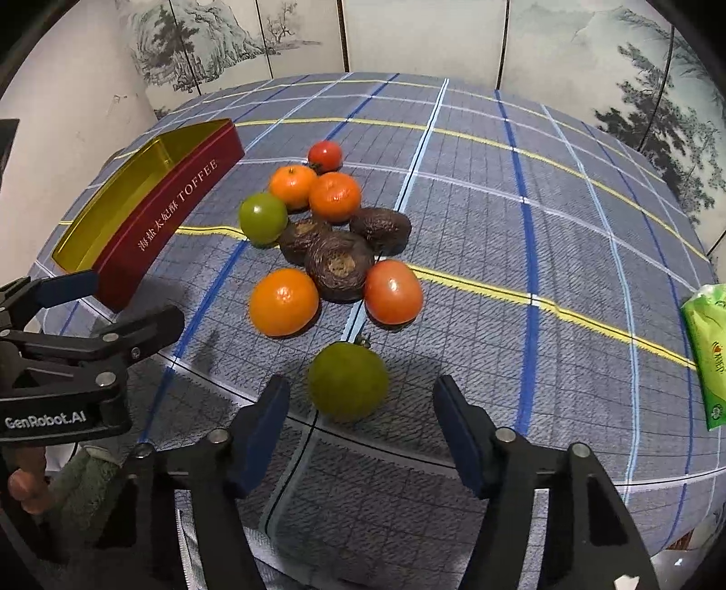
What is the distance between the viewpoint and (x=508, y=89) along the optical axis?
56.1 cm

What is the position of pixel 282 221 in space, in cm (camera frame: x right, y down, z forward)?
(-5.4, -6.0, 17.9)

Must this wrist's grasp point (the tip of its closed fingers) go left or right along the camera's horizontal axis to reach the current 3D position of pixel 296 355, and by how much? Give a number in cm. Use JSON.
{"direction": "left", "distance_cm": 3.7}

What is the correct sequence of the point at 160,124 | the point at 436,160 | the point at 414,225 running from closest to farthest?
the point at 414,225 < the point at 436,160 < the point at 160,124

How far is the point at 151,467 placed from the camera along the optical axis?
53 mm

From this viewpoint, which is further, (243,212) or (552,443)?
(243,212)

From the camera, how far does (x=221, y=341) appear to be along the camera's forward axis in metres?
0.158

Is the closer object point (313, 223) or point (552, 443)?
point (552, 443)

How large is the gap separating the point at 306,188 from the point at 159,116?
1964 millimetres

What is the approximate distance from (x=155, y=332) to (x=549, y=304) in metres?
0.220

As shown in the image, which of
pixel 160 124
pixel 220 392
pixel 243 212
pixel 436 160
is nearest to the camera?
pixel 220 392

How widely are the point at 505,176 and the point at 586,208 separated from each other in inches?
3.79

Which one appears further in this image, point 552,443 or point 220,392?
point 220,392

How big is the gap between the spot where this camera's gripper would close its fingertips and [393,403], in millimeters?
20

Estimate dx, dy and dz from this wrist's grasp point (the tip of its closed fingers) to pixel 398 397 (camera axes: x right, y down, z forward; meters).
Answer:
(0.018, 0.009, 0.007)

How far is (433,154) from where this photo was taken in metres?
0.243

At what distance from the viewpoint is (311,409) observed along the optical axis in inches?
5.27

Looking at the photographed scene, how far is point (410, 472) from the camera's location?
0.116m

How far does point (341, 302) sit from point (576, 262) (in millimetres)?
184

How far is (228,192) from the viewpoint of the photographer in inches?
9.23

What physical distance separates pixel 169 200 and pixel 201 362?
15.8 centimetres

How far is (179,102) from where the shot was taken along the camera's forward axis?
103.2cm

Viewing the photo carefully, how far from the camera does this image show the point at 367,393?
113mm

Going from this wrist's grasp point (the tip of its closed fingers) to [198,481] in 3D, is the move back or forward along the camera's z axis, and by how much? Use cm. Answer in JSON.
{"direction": "back", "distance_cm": 7.7}

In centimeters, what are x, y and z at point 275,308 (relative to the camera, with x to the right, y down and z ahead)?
(-4.3, 0.0, 13.5)

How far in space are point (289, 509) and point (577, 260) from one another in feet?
0.839

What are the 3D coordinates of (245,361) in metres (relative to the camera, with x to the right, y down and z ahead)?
(-0.067, 0.031, 0.149)
